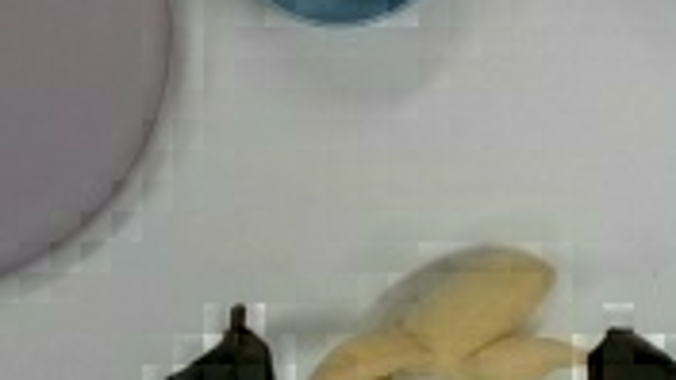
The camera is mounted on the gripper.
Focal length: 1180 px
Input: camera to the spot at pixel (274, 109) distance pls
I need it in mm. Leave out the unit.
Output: 577
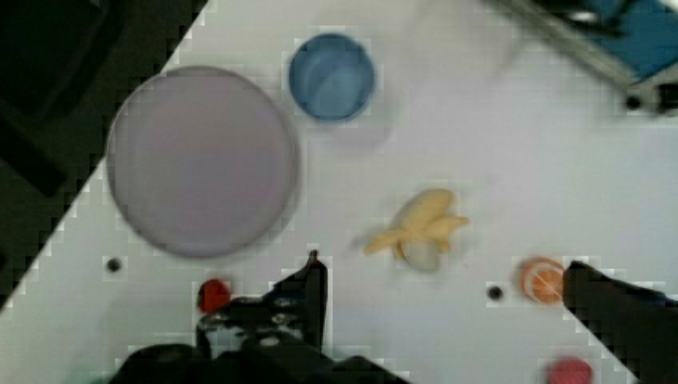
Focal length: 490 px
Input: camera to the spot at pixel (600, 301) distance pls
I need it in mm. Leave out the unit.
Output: 147
